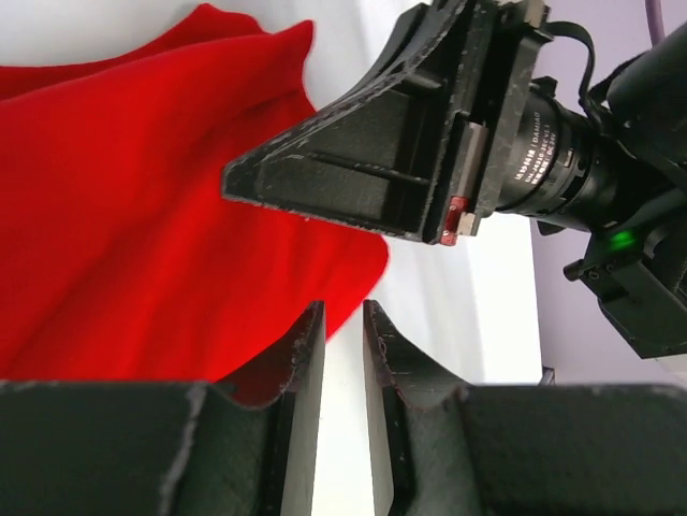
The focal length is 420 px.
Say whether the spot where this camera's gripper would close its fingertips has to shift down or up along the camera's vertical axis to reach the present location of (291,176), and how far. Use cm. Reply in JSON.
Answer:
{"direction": "up", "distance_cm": 5.0}

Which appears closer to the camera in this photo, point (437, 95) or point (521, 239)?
point (437, 95)

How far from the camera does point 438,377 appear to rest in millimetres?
81

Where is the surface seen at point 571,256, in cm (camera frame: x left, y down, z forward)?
(-36.7, -0.8, 68.2)

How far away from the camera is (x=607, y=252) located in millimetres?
229

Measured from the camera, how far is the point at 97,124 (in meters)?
0.179

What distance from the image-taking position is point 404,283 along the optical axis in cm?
38.5

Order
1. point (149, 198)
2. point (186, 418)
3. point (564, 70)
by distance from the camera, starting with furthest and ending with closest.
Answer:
point (564, 70)
point (149, 198)
point (186, 418)

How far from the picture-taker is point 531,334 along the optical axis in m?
0.701

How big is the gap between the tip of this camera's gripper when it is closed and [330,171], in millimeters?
54

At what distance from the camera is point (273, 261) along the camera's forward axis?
0.834 ft

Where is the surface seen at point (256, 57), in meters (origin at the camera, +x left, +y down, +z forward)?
(0.052, -0.115, 0.236)

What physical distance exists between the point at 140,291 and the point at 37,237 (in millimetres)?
47

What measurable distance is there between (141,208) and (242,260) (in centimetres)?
6.1

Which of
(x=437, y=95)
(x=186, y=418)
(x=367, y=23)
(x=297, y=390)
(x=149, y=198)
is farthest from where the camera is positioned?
(x=367, y=23)

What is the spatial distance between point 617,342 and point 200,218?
735 mm

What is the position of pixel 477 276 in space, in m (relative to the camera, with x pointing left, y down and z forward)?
(-0.158, 0.019, 0.511)

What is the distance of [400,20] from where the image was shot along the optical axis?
0.599 ft

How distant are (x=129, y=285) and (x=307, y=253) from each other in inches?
4.55

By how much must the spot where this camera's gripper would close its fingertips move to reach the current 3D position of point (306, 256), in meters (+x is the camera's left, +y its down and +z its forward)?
(0.025, -0.021, 0.130)

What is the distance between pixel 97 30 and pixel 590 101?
231mm

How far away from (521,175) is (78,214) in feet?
0.639

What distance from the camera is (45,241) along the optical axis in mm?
172

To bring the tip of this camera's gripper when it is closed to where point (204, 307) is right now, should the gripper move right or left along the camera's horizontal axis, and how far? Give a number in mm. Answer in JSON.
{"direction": "left", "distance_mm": 74}

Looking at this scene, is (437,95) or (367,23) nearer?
(437,95)

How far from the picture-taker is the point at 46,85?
170mm

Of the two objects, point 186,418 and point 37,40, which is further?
point 37,40
